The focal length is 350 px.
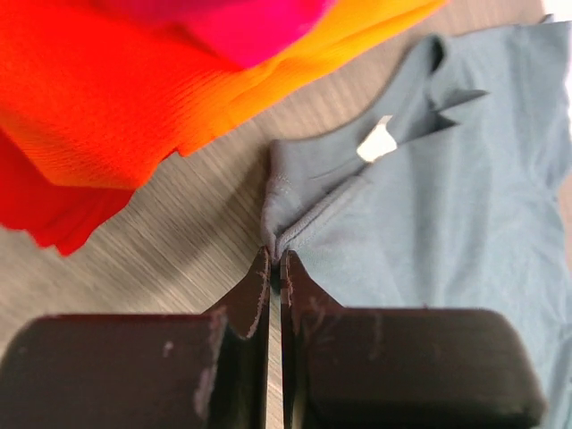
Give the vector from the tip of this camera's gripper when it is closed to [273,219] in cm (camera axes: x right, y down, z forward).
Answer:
(-0.4, -1.7, 3.5)

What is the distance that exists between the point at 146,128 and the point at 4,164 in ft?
0.11

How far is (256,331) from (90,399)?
0.04 meters

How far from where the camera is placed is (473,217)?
0.32 metres

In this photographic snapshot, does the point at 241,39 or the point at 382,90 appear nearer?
the point at 241,39

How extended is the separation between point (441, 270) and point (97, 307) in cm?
25.7

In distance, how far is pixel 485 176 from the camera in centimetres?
32.8

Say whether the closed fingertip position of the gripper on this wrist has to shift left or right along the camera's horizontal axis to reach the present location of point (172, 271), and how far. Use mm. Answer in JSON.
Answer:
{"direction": "left", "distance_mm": 49}

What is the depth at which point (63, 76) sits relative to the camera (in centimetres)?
5.5

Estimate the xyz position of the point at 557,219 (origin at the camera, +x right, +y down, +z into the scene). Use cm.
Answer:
(35.8, 0.4, 45.9)

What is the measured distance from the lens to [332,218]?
217mm

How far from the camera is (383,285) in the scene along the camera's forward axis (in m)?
0.25

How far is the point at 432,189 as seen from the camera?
0.909 ft

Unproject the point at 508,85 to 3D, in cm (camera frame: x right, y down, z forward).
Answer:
(22.4, -13.3, 35.1)

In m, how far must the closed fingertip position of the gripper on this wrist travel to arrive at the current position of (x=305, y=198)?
0.06

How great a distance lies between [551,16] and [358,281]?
398 millimetres

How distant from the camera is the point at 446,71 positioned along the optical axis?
0.905 feet

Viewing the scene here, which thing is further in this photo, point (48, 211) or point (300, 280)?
point (300, 280)

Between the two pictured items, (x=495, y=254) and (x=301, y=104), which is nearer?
(x=301, y=104)

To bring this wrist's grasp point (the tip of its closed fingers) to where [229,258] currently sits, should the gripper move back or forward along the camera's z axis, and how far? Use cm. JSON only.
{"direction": "forward", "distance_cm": 2.7}

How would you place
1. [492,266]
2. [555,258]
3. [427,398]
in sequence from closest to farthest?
[427,398] < [492,266] < [555,258]

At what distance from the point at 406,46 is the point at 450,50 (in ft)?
0.17

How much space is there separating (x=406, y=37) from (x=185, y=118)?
0.763 feet

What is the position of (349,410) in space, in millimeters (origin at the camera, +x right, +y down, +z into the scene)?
(5, 17, 30)

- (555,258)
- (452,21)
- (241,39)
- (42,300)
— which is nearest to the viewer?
(241,39)

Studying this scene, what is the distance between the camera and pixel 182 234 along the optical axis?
0.529ft

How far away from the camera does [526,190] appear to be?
39.7 cm
